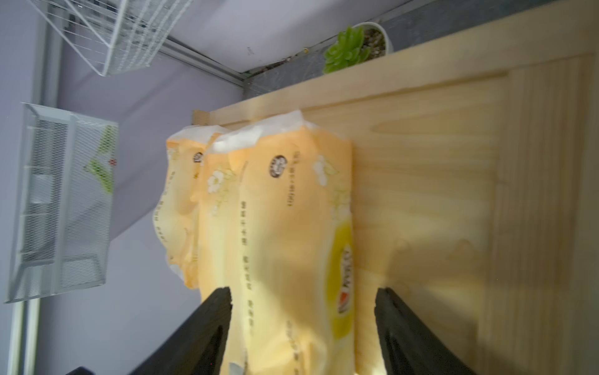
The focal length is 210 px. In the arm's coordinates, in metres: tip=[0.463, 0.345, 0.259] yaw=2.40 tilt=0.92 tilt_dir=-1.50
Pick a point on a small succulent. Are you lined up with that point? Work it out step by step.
Small succulent: at (346, 53)
Going straight down, the gripper lands at: (302, 302)
Offset right in the picture ≈ -0.053 m (measured in the arm's xy plane; from this camera angle, the point appears right of the landing spot)
Offset up in the picture ≈ 0.208 m
Picture right, in the arm's axes = (cos(yaw), sin(yaw)) = (cos(2.40), sin(2.40)) = (-0.737, 0.675)
Picture up, in the arm's axes = (-sin(yaw), cos(yaw)) = (-0.675, -0.737)
Move = offset right × picture right + offset up × picture up = -0.053 × (-0.737, 0.675) + 0.208 × (-0.675, -0.737) = (-0.101, -0.189) m
Goal = tip + move = (0.463, 0.345) + (-0.101, -0.189) = (0.362, 0.156) m
Length of the move = √((-0.101)² + (-0.189)²) = 0.214 m
Lined up (within 0.02 m)? 0.214 ≥ 0.02, so no
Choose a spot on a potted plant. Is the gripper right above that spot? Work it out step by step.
Potted plant: at (362, 43)
Going straight down, the gripper lands at: (302, 302)
Offset right in the picture ≈ -0.037 m (measured in the arm's xy plane; from this camera angle, the point appears right of the landing spot)
Offset up in the picture ≈ 0.218 m
Picture right, in the arm's axes = (cos(yaw), sin(yaw)) = (cos(2.40), sin(2.40)) = (-0.737, 0.675)
Picture up, in the arm's axes = (-sin(yaw), cos(yaw)) = (-0.675, -0.737)
Move = offset right × picture right + offset up × picture up = -0.037 × (-0.737, 0.675) + 0.218 × (-0.675, -0.737) = (-0.120, -0.186) m
Goal = tip + move = (0.463, 0.345) + (-0.120, -0.186) = (0.343, 0.159) m
Length of the move = √((-0.120)² + (-0.186)²) = 0.221 m
Lined up (within 0.02 m)? 0.221 ≥ 0.02, so no
